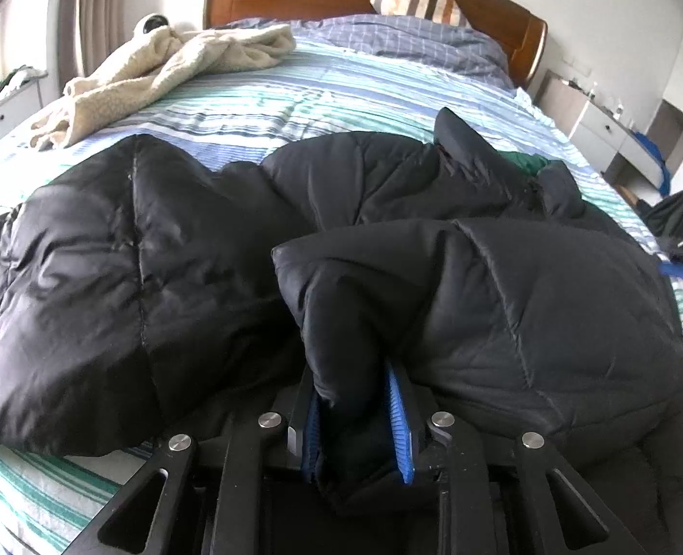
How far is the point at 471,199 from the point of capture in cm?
20.7

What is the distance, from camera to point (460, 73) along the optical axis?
0.93 meters

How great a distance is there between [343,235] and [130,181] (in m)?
0.11

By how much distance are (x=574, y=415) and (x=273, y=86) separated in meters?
0.51

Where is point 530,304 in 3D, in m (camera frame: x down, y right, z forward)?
(0.011, 0.077, 0.105)

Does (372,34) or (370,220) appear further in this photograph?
(372,34)

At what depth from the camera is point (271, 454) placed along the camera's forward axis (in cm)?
6.2

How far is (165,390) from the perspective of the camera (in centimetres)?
8.0

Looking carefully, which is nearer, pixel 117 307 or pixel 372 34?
pixel 117 307

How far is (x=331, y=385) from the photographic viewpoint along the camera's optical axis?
0.09 m

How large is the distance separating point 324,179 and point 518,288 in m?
0.13

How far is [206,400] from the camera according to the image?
89 millimetres

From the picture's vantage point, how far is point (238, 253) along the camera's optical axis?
0.11m

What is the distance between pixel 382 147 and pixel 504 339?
18.0 cm

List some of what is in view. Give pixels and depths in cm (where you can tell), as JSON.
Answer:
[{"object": "cream fleece garment", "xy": [160, 73], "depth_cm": 30.4}, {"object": "bed", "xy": [267, 108], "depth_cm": 31.1}, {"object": "striped pillow", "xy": [422, 1]}, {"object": "black padded jacket", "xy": [402, 268], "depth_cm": 10.8}]

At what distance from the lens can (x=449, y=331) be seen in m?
0.11

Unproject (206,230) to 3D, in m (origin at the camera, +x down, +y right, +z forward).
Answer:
(-0.018, -0.052, 0.106)

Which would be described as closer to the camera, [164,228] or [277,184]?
[164,228]
